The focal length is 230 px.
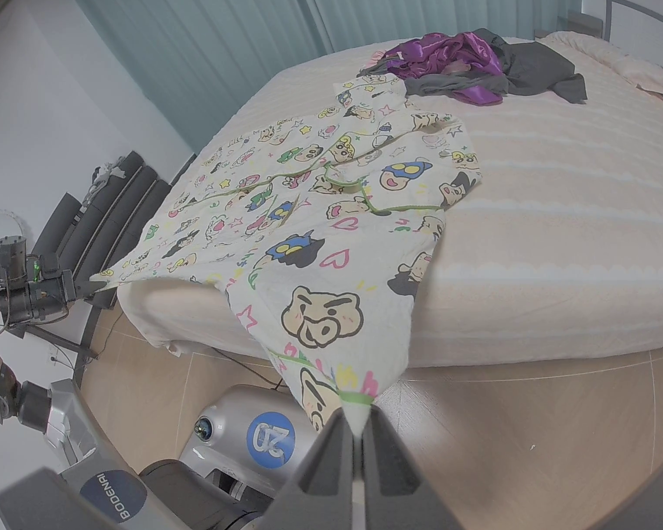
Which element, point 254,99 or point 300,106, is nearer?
point 300,106

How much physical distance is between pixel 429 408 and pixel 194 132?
2784 mm

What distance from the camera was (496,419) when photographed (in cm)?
37.4

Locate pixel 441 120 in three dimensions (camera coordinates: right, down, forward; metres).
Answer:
(0.149, -0.208, 0.271)

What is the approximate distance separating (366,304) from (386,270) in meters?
0.030

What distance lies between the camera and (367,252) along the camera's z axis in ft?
0.487

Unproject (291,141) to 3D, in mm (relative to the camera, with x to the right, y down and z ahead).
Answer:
(-80, -240, 417)

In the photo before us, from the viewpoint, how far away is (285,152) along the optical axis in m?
0.392

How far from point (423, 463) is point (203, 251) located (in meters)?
0.614

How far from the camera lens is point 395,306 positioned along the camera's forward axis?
0.106 metres

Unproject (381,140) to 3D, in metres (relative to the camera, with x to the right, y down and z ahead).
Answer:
(0.065, -0.172, 0.288)

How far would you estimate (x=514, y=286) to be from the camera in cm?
16.2

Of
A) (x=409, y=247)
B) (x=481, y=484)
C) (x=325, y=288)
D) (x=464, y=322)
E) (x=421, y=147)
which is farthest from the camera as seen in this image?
(x=481, y=484)

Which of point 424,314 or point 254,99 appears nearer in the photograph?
point 424,314

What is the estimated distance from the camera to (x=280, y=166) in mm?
355

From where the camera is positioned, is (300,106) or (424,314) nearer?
(424,314)

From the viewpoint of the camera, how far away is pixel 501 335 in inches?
7.21

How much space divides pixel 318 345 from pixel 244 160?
1.564 ft

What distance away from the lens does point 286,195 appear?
11.10 inches

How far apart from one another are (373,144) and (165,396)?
112.9 cm

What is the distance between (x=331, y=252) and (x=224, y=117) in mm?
2373

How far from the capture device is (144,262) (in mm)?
337

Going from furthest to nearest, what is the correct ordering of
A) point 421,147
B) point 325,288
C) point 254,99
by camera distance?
point 254,99, point 421,147, point 325,288
